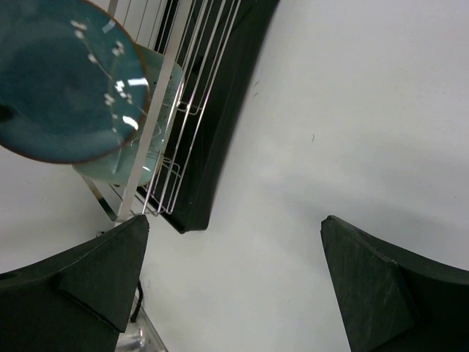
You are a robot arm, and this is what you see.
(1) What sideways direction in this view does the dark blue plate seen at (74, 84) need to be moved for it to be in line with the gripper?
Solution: right
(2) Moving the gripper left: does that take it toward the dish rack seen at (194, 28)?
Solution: yes
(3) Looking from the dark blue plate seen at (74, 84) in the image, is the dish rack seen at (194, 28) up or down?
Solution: up
